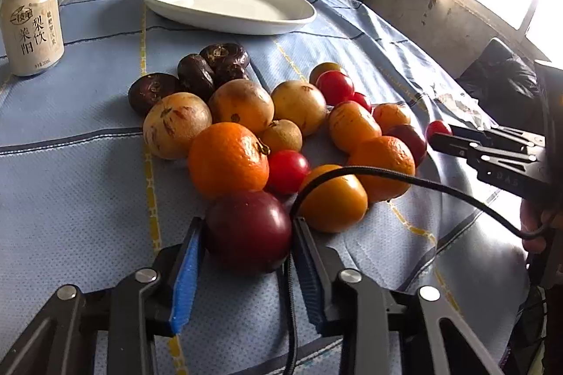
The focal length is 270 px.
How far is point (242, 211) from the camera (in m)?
0.11
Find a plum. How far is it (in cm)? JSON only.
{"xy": [248, 230], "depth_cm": 10.4}
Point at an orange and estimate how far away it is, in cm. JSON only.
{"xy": [227, 159], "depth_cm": 12.6}
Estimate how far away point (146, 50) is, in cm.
24.7
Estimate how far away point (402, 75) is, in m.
0.32
